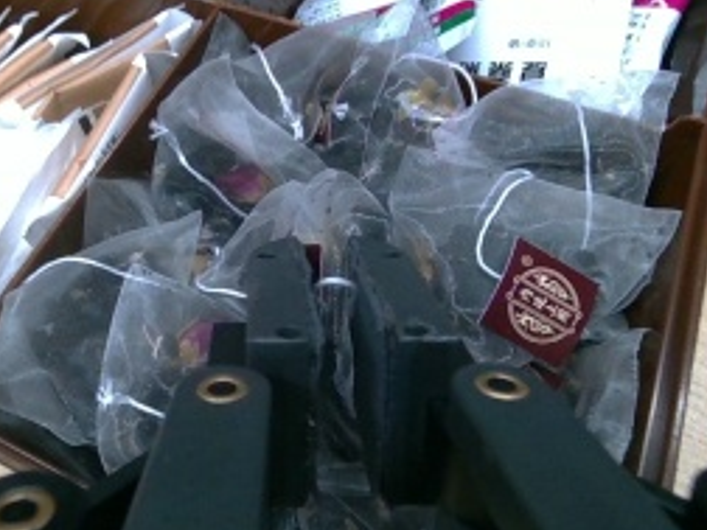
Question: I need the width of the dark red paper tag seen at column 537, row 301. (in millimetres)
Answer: 19 millimetres

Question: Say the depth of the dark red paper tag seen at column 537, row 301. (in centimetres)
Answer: 12.2 centimetres

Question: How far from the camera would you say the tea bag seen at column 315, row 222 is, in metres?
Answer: 0.113 metres

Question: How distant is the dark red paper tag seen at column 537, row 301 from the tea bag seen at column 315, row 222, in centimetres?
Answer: 4.8 centimetres

